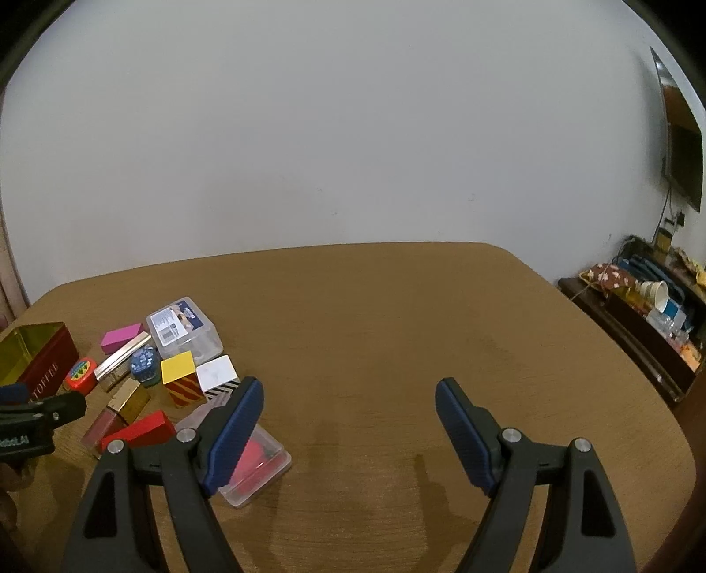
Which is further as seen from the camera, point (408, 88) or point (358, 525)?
point (408, 88)

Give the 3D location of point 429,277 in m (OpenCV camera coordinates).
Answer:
(0.118, -0.033, 0.402)

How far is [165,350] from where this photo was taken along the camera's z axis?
0.221m

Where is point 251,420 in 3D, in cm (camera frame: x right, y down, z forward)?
(-4.1, 4.9, 9.7)

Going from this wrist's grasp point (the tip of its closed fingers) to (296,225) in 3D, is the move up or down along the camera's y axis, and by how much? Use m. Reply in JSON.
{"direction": "up", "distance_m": 0.177}

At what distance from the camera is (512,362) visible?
0.802ft

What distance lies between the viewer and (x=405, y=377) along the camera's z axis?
237 millimetres

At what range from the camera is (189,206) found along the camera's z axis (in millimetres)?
453

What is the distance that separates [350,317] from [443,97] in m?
0.451

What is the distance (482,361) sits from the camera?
0.250 meters

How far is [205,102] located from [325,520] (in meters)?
0.616

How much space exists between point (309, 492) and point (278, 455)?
3.3 cm

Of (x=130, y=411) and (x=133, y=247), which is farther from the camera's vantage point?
(x=133, y=247)

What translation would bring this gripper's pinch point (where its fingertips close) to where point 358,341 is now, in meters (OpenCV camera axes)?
(0.005, 0.008, 0.151)

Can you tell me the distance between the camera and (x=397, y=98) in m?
0.395

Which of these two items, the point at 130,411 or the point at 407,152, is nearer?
the point at 130,411

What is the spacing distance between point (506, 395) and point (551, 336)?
0.135 meters

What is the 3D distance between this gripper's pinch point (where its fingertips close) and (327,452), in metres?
0.091

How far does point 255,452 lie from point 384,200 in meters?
0.464

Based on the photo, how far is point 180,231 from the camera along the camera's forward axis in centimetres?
46.9

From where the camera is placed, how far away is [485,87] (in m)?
0.374

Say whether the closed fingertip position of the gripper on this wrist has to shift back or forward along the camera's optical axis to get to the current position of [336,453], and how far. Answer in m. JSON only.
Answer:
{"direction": "forward", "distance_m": 0.047}

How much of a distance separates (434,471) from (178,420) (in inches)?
8.49

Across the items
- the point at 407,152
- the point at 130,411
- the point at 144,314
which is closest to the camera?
the point at 130,411

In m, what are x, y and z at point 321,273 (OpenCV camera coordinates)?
(-0.047, -0.040, 0.414)

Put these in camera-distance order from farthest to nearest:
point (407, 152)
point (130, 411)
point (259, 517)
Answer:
1. point (407, 152)
2. point (130, 411)
3. point (259, 517)

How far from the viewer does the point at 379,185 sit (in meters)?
0.479
